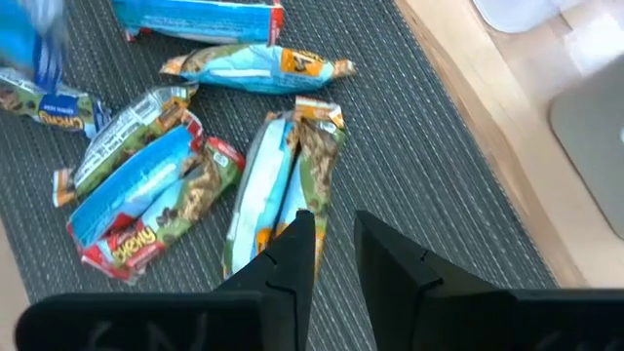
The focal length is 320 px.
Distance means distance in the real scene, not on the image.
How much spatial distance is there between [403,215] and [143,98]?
0.204 m

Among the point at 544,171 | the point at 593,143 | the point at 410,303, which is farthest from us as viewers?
the point at 544,171

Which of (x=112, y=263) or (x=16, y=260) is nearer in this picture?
(x=112, y=263)

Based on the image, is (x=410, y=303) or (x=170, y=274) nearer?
(x=410, y=303)

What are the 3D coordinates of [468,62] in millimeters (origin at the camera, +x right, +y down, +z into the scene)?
(121, -84, 241)

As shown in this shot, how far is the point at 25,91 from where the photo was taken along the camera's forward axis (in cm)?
23.8

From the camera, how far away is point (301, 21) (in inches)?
9.94

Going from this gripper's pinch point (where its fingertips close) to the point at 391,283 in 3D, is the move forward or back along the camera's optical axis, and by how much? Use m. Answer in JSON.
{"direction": "back", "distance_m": 0.036}

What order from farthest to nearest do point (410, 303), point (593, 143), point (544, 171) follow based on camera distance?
point (544, 171), point (593, 143), point (410, 303)

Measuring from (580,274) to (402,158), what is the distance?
146mm

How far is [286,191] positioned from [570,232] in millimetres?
204

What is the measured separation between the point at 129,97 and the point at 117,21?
68 millimetres

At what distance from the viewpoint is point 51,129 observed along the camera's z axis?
257 millimetres

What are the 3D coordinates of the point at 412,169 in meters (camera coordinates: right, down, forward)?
(0.076, -0.003, 0.234)

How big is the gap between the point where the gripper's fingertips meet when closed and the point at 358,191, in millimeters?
128

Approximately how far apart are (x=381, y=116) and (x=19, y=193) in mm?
293

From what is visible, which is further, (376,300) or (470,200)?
(470,200)

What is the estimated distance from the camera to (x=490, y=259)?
223mm

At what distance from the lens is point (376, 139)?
0.238 meters

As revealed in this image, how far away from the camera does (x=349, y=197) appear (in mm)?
234

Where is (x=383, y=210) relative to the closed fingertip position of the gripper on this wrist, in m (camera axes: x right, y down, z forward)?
(0.043, 0.008, 0.122)

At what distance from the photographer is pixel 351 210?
233mm

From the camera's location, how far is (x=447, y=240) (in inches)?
8.91

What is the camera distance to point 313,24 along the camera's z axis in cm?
25.2

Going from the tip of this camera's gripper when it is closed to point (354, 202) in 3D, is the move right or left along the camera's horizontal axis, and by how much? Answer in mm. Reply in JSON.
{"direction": "right", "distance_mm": 22}

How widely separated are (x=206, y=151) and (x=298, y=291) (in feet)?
0.578

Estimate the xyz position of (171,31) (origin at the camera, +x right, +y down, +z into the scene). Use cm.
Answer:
(-10.5, -10.7, 23.8)
